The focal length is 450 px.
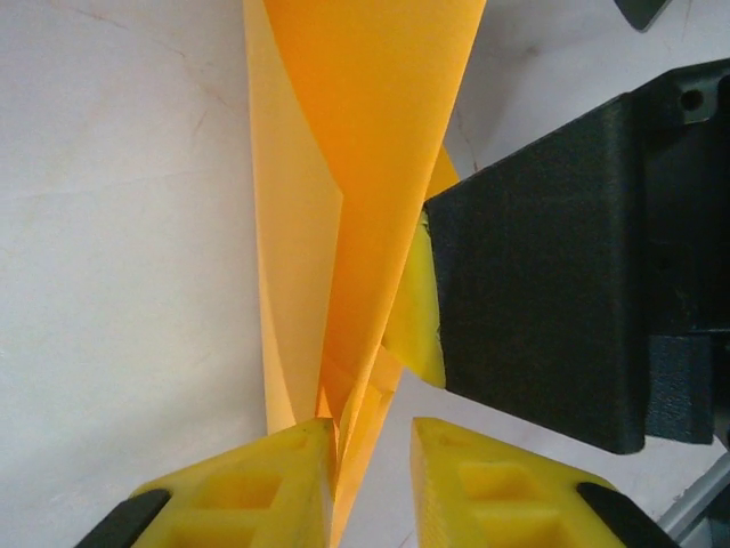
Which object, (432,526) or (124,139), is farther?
(124,139)

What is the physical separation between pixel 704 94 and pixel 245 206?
0.095m

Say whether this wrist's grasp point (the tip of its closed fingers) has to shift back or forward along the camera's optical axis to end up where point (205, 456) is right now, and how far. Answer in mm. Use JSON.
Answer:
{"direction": "forward", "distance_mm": 23}

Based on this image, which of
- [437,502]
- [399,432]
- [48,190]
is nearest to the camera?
[437,502]

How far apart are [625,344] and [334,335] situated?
5.3 centimetres

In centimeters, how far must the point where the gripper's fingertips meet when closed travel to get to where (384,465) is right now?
5.6

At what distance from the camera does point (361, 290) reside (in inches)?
3.52

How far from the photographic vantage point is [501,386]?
0.271ft

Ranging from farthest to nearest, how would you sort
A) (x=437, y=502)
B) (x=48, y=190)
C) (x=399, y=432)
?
(x=399, y=432), (x=48, y=190), (x=437, y=502)

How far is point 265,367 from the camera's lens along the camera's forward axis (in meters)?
0.118

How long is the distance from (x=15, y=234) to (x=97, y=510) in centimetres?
6.7

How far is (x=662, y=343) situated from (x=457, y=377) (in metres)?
0.036

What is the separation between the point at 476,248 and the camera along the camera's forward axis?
3.22 inches

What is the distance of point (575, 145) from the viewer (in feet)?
0.231

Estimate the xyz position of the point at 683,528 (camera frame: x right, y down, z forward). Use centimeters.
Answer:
(16.7, 13.4, 23.4)

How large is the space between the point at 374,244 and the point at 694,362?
5.8 centimetres

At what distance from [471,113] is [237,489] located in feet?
0.404

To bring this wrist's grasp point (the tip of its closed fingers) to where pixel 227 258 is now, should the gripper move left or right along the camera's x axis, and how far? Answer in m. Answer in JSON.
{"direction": "left", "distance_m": 0.037}

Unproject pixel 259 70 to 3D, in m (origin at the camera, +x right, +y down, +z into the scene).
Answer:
(-0.024, -0.046, 0.102)

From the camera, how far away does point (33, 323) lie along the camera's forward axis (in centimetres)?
9.7

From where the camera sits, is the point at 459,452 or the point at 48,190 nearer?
the point at 459,452

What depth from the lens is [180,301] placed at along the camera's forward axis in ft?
0.360

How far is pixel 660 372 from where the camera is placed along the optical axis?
77mm

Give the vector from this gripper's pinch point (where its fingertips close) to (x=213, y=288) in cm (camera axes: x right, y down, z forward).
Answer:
(-4.0, -3.1, 1.9)

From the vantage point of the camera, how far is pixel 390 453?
14.3 cm

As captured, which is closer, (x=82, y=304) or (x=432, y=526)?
(x=432, y=526)

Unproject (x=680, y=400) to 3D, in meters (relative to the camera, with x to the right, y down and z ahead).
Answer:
(0.054, 0.022, 0.076)
